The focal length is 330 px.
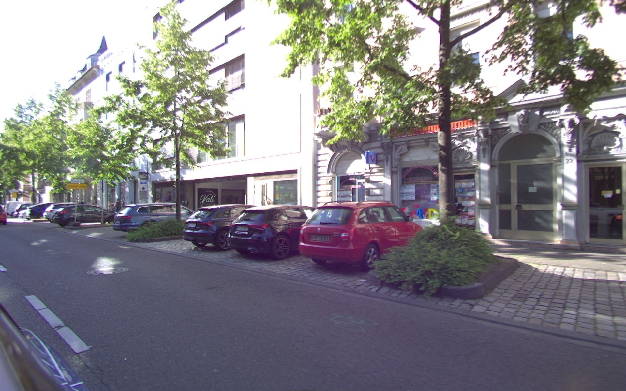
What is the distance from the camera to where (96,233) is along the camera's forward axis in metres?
17.6

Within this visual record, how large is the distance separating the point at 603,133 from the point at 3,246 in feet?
66.0

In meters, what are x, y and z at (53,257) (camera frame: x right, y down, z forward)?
(-7.28, 1.76, 9.30)

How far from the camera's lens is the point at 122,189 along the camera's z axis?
31319 mm

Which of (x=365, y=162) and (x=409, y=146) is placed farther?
(x=365, y=162)

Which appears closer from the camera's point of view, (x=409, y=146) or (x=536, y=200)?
(x=536, y=200)

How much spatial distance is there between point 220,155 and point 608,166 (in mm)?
14428

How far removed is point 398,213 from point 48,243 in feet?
45.2

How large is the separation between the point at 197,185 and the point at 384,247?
20.8 m

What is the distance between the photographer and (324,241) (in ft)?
22.4

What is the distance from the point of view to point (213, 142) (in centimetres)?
1559

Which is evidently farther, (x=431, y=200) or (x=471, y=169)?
(x=431, y=200)

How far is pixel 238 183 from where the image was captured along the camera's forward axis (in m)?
25.5

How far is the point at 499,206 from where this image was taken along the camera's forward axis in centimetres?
1075

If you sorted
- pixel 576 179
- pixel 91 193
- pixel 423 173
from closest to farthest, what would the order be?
pixel 576 179, pixel 423 173, pixel 91 193

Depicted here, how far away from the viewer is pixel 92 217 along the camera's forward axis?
2251 centimetres

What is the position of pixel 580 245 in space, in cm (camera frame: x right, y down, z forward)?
(759, 138, 906)

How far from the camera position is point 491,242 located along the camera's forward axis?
616cm

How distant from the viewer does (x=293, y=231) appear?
7.31 metres

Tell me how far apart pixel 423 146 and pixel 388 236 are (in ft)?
20.8

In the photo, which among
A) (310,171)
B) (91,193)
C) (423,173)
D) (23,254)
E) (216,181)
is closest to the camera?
(23,254)

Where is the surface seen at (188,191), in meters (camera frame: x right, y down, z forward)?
(-9.08, -0.18, 24.71)

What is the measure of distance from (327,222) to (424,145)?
7204mm
